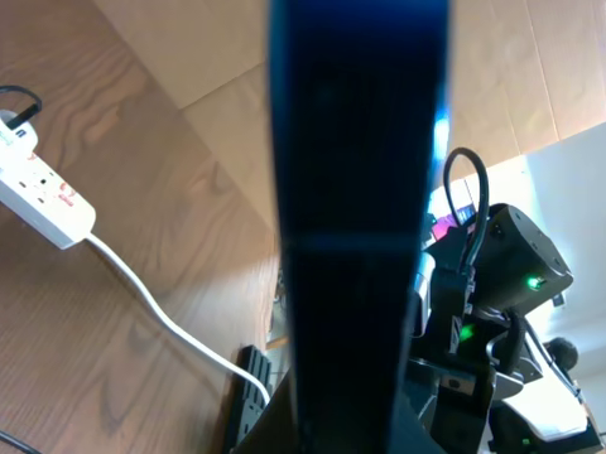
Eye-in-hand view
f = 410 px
distance camera the surface at x=389, y=413
Use a full sentence.
From the lens, the surface at x=389, y=413 is about 6.7 centimeters away.
Can you see whether the surface at x=538, y=110 or the socket located at x=23, y=177 is farther from the camera? Use a full sentence.
Checking the surface at x=538, y=110 against the socket located at x=23, y=177, the farther from the camera turns out to be the surface at x=538, y=110.
Let me know the depth of the surface at x=256, y=237. Use a full sentence.
The range from the camera to the surface at x=256, y=237 is 93.6 centimeters.
Camera distance of the surface at x=138, y=154? Use a full sentence.
The z-distance from the camera to the surface at x=138, y=154 is 68.3 centimeters.
quick q: the surface at x=66, y=228 under 74 centimeters from the cam?
yes
distance from camera to the surface at x=246, y=67? Use a full sentence.
The z-distance from the camera to the surface at x=246, y=67 is 79.1 centimeters.
Looking at this photo, what's the depth of the surface at x=568, y=20? Use a full sentence.
The range from the camera to the surface at x=568, y=20 is 65.1 centimeters.
